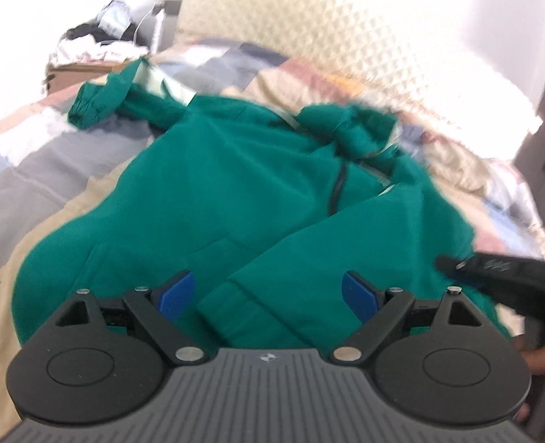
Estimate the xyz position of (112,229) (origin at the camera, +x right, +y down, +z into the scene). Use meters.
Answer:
(-0.145, 0.008, 0.216)

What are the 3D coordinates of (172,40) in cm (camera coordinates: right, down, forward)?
(-49.3, -88.8, 105.0)

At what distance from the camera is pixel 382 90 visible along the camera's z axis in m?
1.005

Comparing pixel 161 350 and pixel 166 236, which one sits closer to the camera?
pixel 161 350

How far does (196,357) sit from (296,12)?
1195 mm

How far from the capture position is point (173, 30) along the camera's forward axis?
102.2 centimetres

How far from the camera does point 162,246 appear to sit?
25.1 centimetres

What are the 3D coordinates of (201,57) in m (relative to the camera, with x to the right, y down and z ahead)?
(-0.235, -0.544, 0.760)

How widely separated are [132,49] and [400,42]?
116.5cm

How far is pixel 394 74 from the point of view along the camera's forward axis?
0.953 m

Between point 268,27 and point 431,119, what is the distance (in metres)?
0.832

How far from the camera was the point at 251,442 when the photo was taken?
3.6cm

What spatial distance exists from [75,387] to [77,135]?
19.83 inches

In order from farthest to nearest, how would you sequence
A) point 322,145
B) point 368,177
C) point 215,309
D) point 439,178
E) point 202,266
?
point 439,178, point 322,145, point 368,177, point 202,266, point 215,309

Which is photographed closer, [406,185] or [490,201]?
[406,185]

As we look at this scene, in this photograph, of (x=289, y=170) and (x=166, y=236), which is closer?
(x=166, y=236)

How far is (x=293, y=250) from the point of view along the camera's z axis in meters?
0.289

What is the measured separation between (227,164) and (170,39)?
1.150 metres

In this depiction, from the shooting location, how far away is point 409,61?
90.0cm

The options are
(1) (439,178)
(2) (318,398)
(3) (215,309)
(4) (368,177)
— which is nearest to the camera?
(2) (318,398)

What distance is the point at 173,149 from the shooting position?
333 mm

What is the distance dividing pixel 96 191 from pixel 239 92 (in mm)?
508

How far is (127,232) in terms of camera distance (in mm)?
230
